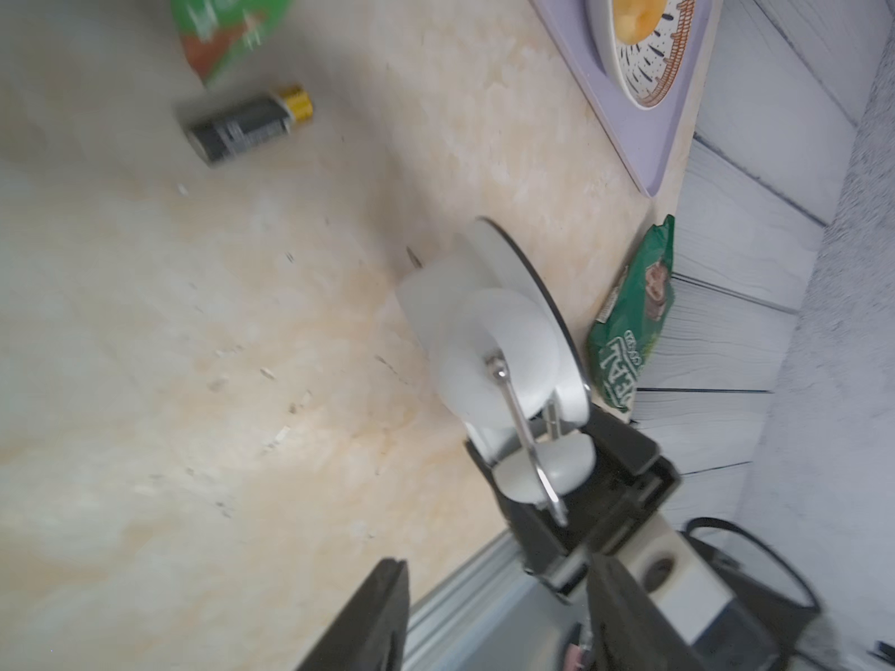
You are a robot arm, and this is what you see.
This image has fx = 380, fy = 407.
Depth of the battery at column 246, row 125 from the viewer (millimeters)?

The depth is 147 mm.

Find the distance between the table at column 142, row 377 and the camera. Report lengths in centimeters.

Around 15.1 cm.

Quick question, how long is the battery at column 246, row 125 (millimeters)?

49 mm, roughly.

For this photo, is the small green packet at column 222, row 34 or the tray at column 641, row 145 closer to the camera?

The small green packet, it seems.

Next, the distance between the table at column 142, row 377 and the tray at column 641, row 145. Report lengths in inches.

I'd say 19.4 in.

